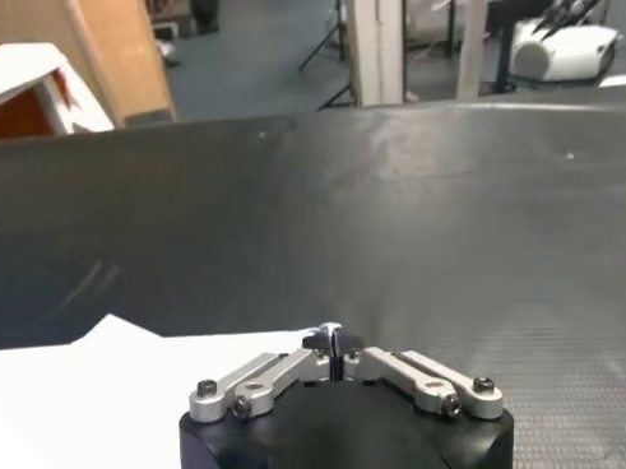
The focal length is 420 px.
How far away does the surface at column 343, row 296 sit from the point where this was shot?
approximately 0.259 m
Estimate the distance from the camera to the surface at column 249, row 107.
approximately 2.660 m
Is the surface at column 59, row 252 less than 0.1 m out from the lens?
no
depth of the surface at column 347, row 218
approximately 0.318 m
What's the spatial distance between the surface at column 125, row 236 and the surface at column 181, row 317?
approximately 0.113 m
